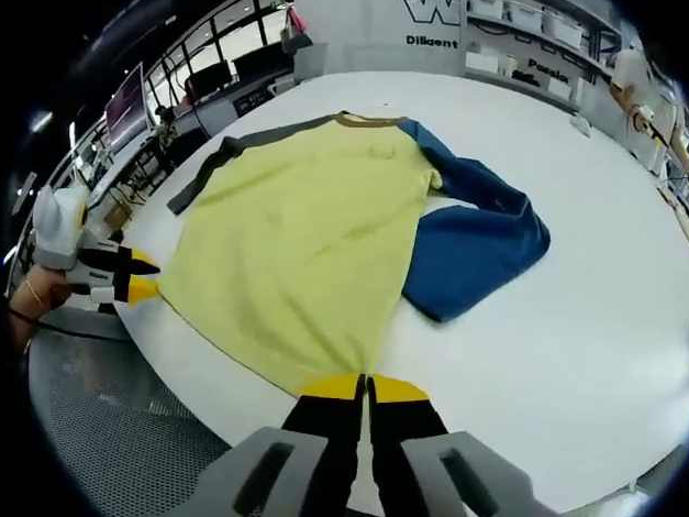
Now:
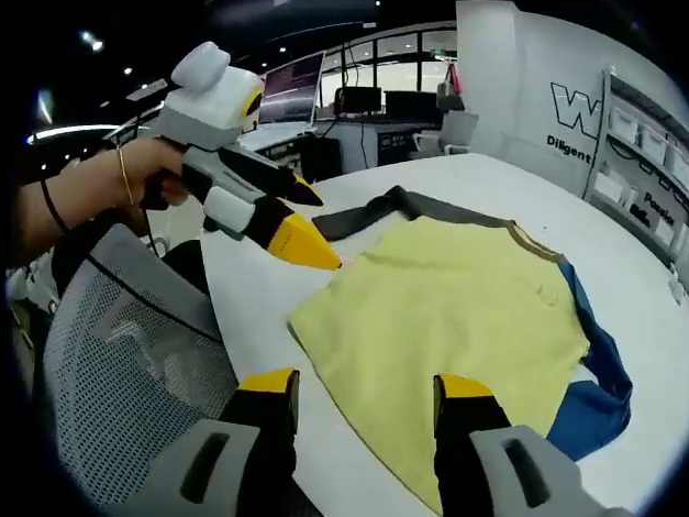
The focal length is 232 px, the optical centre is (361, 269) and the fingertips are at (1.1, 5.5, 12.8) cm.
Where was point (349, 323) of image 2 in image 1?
[192, 264]
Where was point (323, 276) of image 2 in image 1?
[174, 241]
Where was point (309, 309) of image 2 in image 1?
[167, 271]
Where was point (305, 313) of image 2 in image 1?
[165, 275]
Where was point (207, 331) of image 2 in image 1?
[120, 337]
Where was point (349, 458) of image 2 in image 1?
[219, 375]
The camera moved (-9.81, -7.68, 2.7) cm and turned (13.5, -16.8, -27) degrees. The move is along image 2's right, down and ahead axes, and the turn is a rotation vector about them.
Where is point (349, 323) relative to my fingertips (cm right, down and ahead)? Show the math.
In image 1: (192, 264)
Lens distortion: too large to triangulate
Estimated depth: about 23.1 cm
Right of the camera = (x - centre x) * depth / focal length = (349 - 361) * 23.1 / 232 = -1.2 cm
Down from the camera = (y - centre y) * depth / focal length = (323 - 269) * 23.1 / 232 = 5.4 cm
Offset = (right, down, depth) - fingertips = (-1.2, 5.4, 23.1) - (1.1, 5.5, 12.8) = (-2.3, -0.1, 10.3) cm
Is that point where the fingertips would close? no
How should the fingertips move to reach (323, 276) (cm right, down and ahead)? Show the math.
In image 1: (174, 241)
Lens distortion: too large to triangulate
Estimated depth: about 29.0 cm
Right of the camera = (x - centre x) * depth / focal length = (323 - 361) * 29.0 / 232 = -4.8 cm
Down from the camera = (y - centre y) * depth / focal length = (276 - 269) * 29.0 / 232 = 0.9 cm
Offset = (right, down, depth) - fingertips = (-4.8, 0.9, 29.0) - (1.1, 5.5, 12.8) = (-5.9, -4.6, 16.2) cm
Is that point where the fingertips would close? no
